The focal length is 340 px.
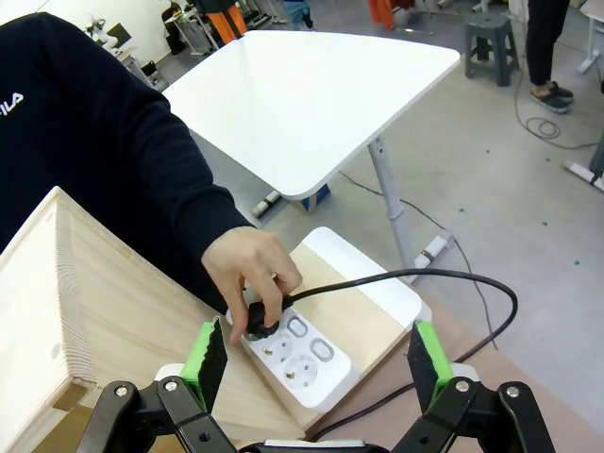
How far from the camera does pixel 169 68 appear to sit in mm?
5298

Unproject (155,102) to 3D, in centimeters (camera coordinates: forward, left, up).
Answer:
(42.5, 20.8, 18.8)

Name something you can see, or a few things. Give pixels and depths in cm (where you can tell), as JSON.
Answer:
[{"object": "white side table", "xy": [311, 94], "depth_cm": 89.8}, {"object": "round black plug", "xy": [261, 327], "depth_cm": 38.6}, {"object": "white power strip", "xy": [311, 357], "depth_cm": 35.3}, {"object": "cable", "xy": [407, 273]}]

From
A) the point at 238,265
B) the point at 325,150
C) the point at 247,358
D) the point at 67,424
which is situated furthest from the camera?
the point at 325,150

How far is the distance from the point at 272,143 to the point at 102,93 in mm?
487

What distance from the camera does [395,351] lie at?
40.2 cm

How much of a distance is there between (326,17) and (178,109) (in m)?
3.517

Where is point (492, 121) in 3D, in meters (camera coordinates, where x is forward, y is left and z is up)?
(1.776, -1.152, 0.699)

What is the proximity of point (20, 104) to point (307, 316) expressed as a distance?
0.447 meters

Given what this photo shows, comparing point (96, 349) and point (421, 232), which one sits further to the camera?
point (421, 232)

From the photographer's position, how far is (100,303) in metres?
0.197

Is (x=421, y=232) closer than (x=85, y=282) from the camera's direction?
No

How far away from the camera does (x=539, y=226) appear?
1.305 m

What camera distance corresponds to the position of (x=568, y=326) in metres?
1.031

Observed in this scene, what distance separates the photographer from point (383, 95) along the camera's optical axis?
0.779 metres

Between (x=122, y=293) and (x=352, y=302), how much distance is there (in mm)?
272

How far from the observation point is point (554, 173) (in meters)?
1.410

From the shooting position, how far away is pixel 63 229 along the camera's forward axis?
21.5cm
